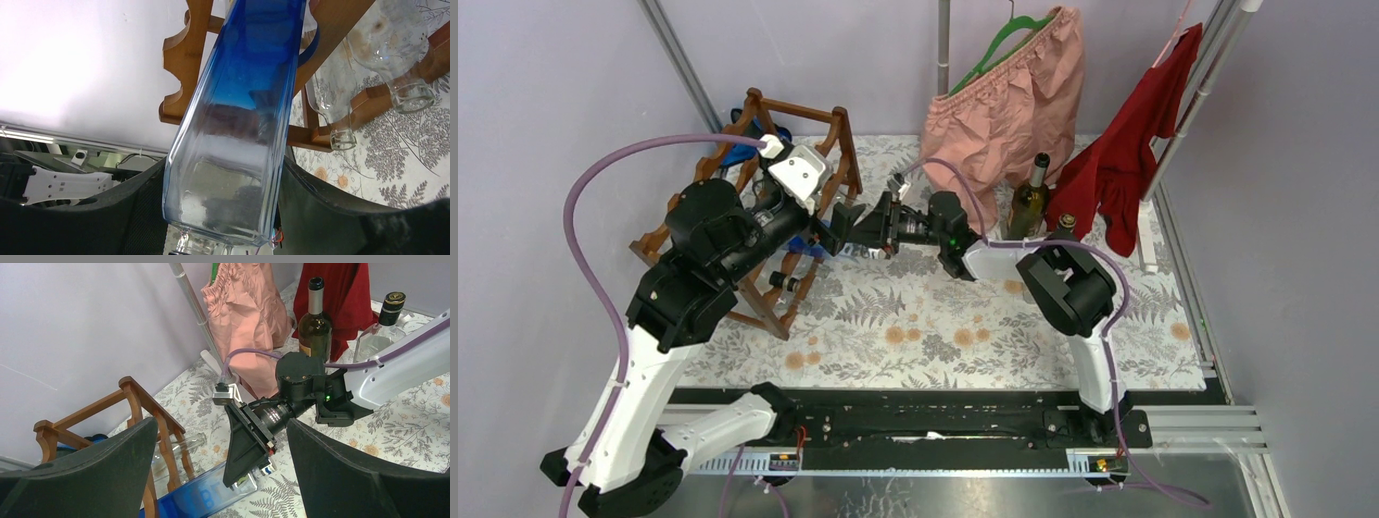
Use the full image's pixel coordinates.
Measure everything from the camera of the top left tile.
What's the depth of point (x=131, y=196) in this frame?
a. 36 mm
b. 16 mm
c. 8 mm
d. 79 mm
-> d. 79 mm
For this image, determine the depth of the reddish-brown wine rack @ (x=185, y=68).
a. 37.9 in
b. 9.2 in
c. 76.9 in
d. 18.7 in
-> b. 9.2 in
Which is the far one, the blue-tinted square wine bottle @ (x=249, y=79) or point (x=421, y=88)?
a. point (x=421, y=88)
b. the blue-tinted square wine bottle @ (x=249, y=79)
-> a. point (x=421, y=88)
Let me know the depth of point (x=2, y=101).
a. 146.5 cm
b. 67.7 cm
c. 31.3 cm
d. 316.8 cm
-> b. 67.7 cm
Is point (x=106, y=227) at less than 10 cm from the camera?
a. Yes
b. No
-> a. Yes
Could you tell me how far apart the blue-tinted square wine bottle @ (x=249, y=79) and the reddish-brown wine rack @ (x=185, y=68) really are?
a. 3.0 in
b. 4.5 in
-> b. 4.5 in
